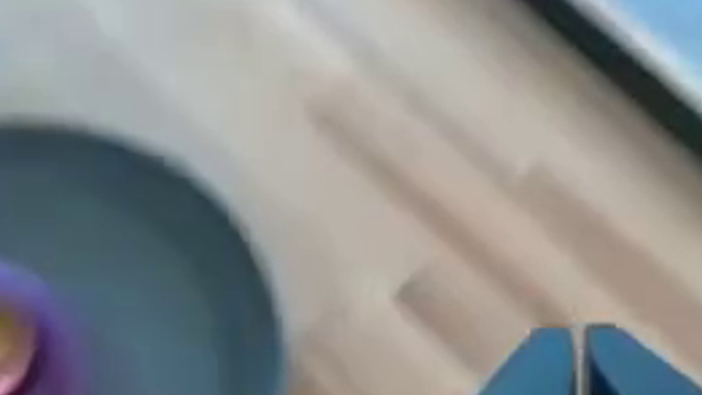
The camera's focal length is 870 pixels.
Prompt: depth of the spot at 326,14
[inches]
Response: 20.9 inches

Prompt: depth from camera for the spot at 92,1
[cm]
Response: 53.4 centimeters

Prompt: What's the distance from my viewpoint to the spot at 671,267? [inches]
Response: 18.8 inches

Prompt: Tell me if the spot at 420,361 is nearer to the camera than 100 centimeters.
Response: yes

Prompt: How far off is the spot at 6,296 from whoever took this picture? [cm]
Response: 46.6 centimeters

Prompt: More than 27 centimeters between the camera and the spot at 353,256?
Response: yes

